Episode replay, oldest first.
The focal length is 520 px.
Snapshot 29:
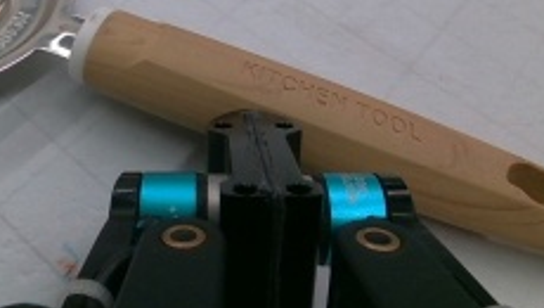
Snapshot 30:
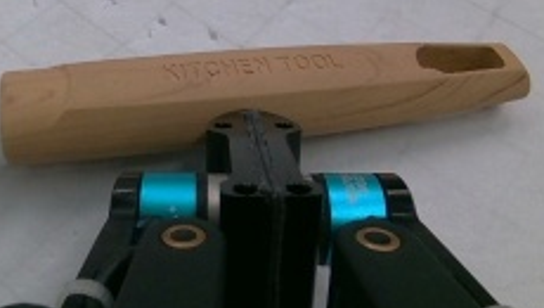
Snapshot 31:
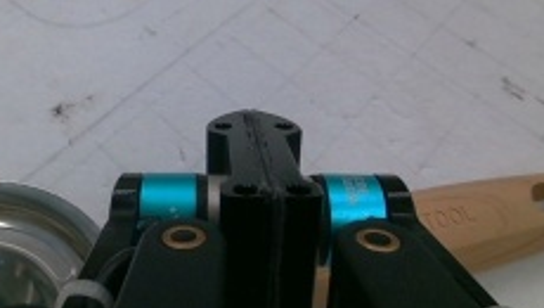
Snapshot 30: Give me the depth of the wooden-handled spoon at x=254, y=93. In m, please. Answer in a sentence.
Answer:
The depth of the wooden-handled spoon at x=254, y=93 is 0.096 m.
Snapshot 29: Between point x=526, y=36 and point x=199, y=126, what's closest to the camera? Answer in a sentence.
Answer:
Of the two, point x=526, y=36 and point x=199, y=126, the one nearest the camera is point x=199, y=126.
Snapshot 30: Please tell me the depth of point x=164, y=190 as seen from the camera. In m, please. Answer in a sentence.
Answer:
The scene depth at point x=164, y=190 is 0.078 m.
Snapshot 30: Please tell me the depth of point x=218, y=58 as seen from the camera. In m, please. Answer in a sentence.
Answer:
The range from the camera to point x=218, y=58 is 0.098 m.
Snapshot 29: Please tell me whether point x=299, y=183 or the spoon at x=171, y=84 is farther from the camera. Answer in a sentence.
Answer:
As for point x=299, y=183 and the spoon at x=171, y=84, the farther away is the spoon at x=171, y=84.
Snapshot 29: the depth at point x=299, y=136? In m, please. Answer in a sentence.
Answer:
The estimated depth of point x=299, y=136 from the camera is 0.093 m.
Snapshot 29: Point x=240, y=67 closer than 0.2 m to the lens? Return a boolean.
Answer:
true
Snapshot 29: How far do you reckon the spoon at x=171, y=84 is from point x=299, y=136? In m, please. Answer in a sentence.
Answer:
The estimated distance from point x=299, y=136 to the spoon at x=171, y=84 is 0.034 m.
